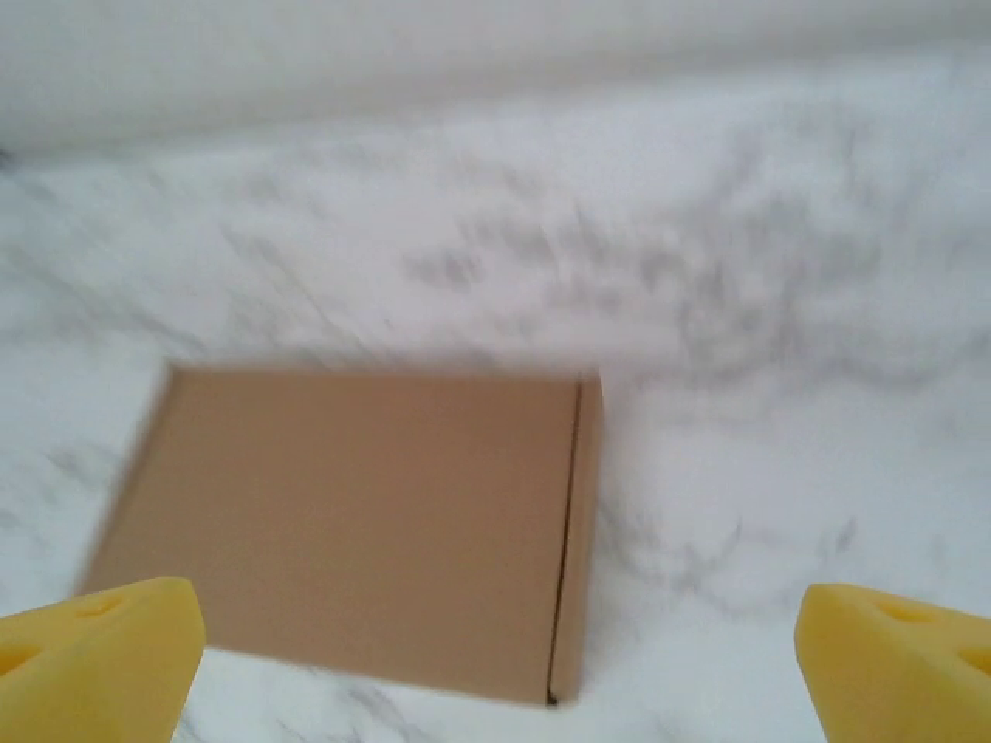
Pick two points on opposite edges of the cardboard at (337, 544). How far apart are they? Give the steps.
Real span ≈ 15.9 cm
Edge pixels: (327, 666), (352, 373)
Span in pixels = √((352 − 327)² + (666 − 373)²) = 294 px
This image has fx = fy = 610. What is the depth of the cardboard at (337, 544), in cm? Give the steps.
Distance from the camera = focal length × real span ÷ span in pixels = 610 × 15.9 ÷ 294 = 33.0 cm
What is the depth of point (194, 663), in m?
0.09
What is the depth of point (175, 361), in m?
0.48
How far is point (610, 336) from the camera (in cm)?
39.2
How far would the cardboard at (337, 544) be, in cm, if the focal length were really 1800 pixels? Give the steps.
Distance from the camera = focal length × real span ÷ span in pixels = 1800 × 15.9 ÷ 294 = 97.3 cm
